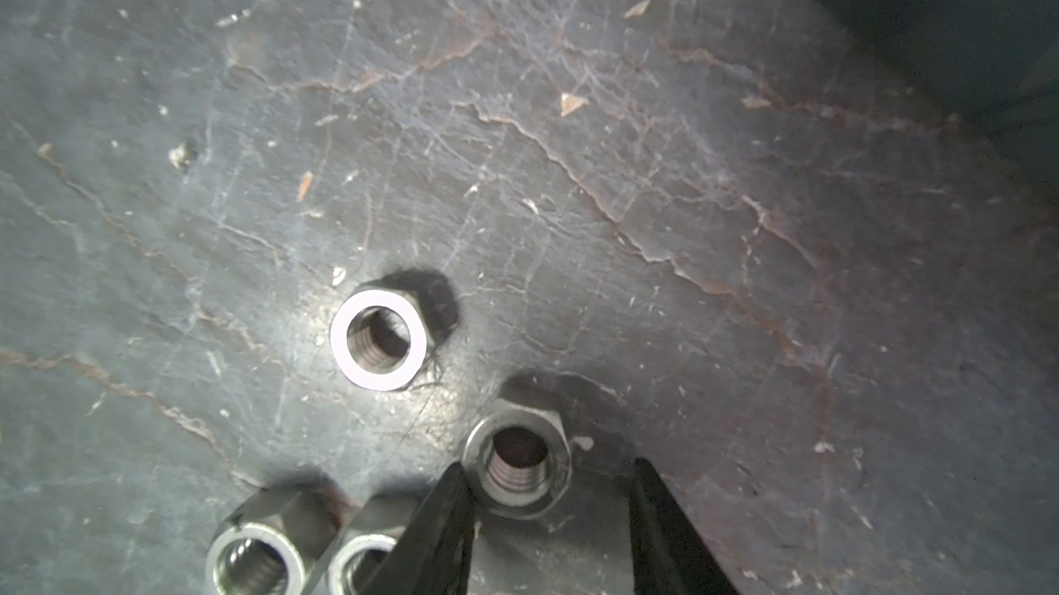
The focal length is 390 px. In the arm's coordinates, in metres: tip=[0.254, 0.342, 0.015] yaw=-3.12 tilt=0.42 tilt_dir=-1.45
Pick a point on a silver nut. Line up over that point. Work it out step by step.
Silver nut: pixel (515, 452)
Spot straight below the gripper: (546, 490)
Gap right in the image ~ -0.008 m
Gap up in the image ~ 0.007 m
Image right, in the arm's axes = (cos(yaw), sin(yaw)) = (cos(-3.12), sin(-3.12)) = (-1.000, -0.022)
Image up, in the arm's axes = (-sin(yaw), cos(yaw)) = (0.022, -1.000)
Move = gap right * image right + gap up * image up = -0.008 * (-1.000, -0.022) + 0.007 * (0.022, -1.000) = (0.008, -0.007) m
Goal = tip + move = (0.254, 0.342) + (0.008, -0.007) = (0.262, 0.335) m
Length of the move = sqrt(0.008**2 + (-0.007)**2) = 0.011 m
Lined up to begin with (within 0.02 m)? 0.011 < 0.02, so yes
